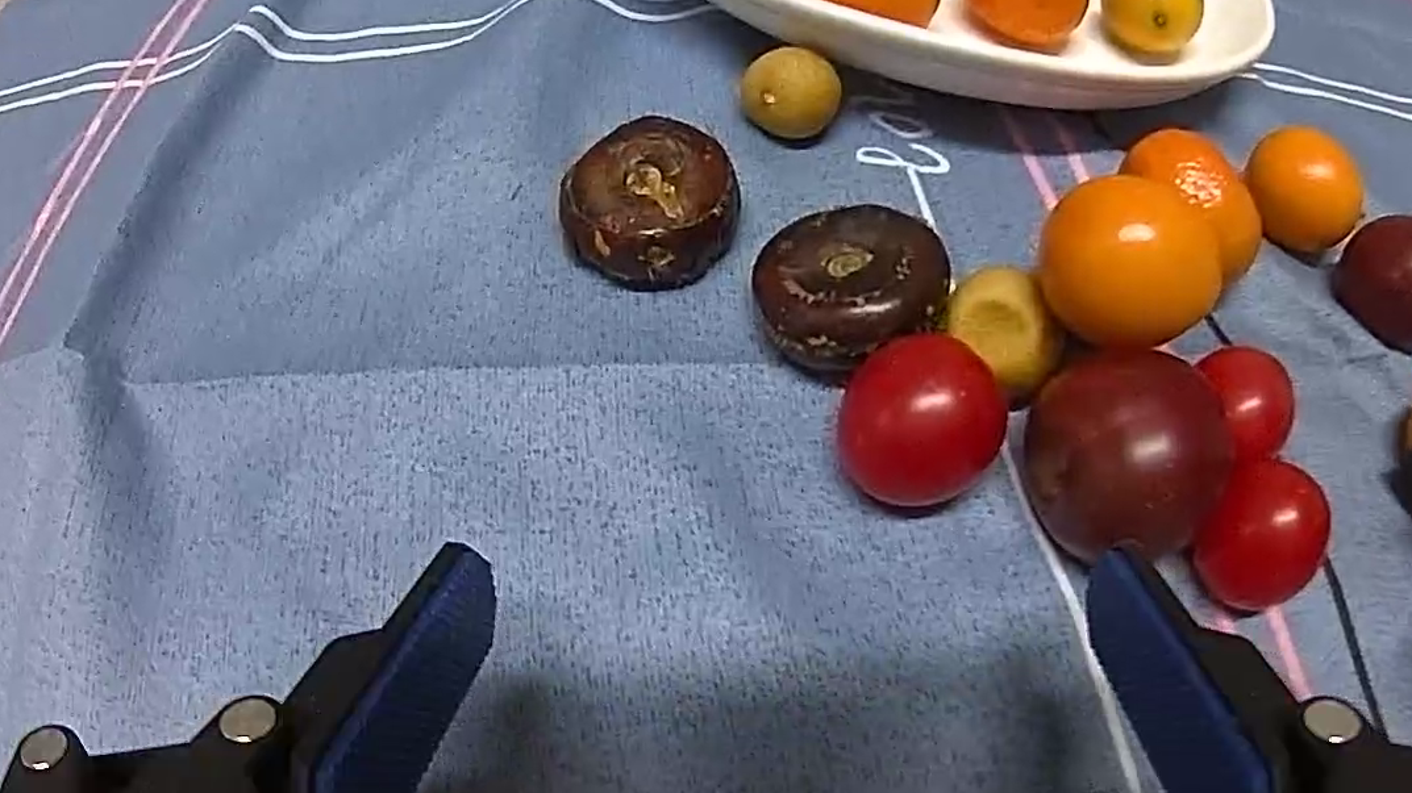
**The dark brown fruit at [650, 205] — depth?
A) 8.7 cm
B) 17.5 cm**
B

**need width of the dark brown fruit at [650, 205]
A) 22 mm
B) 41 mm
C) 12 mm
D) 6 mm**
B

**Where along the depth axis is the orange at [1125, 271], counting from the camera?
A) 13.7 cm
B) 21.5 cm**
A

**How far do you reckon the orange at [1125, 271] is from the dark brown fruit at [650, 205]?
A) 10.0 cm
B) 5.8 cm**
A

